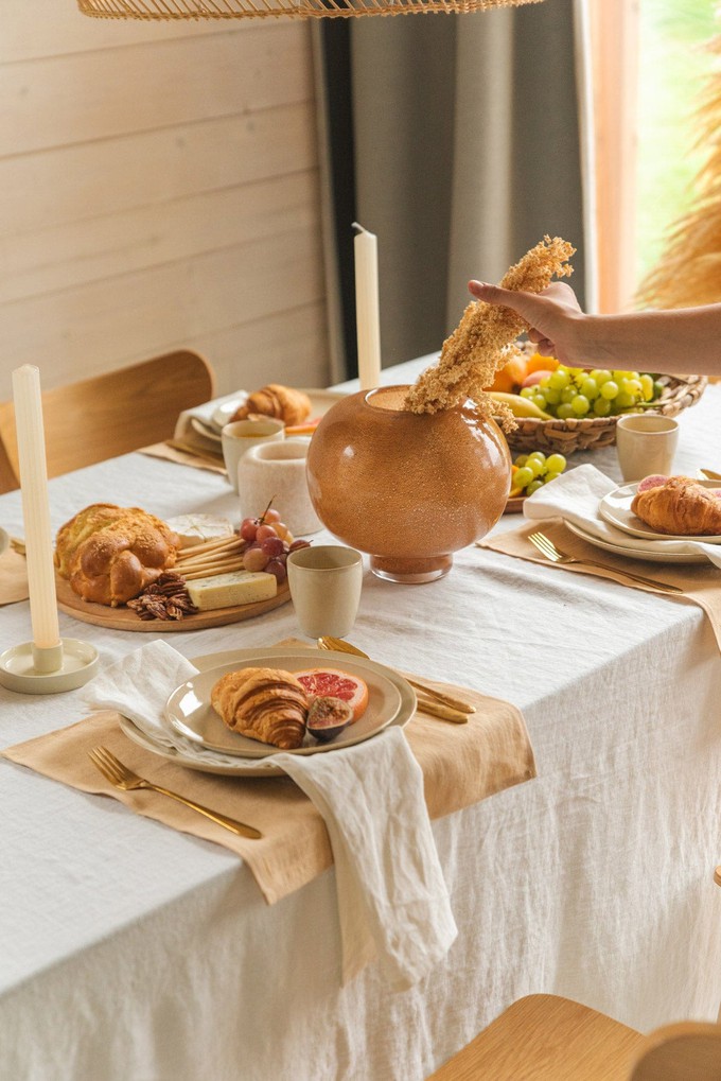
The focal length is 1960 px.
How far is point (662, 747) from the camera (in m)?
2.206
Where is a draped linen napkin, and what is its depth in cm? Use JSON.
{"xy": [352, 823], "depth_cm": 178.2}
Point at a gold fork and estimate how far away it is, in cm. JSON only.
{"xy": [135, 782], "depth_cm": 184.5}
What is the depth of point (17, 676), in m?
2.046
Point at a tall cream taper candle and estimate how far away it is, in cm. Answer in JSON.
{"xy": [35, 507], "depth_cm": 200.0}
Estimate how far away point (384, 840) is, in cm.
180.1
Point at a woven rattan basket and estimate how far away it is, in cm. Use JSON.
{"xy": [601, 424], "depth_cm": 265.7}
